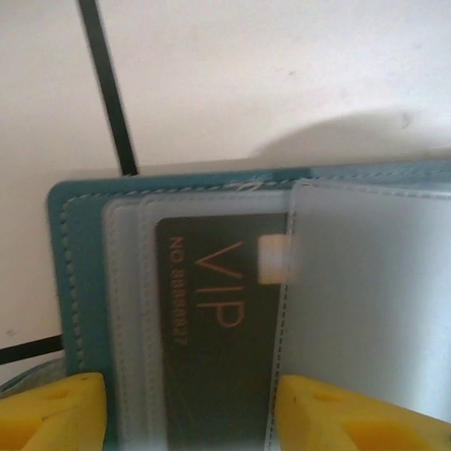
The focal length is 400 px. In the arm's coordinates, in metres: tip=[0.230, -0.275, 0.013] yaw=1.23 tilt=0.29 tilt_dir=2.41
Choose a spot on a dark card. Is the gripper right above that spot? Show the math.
Dark card: at (219, 313)
Going straight down, the gripper lands at: (192, 391)
Error right in the picture ≈ 0.006 m
Error up in the picture ≈ 0.020 m
Picture right, in the arm's axes = (cos(yaw), sin(yaw)) = (cos(1.23), sin(1.23)) = (0.334, 0.942)
Picture up, in the arm's axes = (-sin(yaw), cos(yaw)) = (-0.942, 0.334)
Move = error right × picture right + error up × picture up = 0.006 × (0.334, 0.942) + 0.020 × (-0.942, 0.334) = (-0.017, 0.012) m
New position = tip + move = (0.230, -0.275) + (-0.017, 0.012) = (0.213, -0.263) m
Distance to move = √((-0.017)² + 0.012²) = 0.021 m
Lined up (within 0.02 m)? 0.021 ≥ 0.02, so no
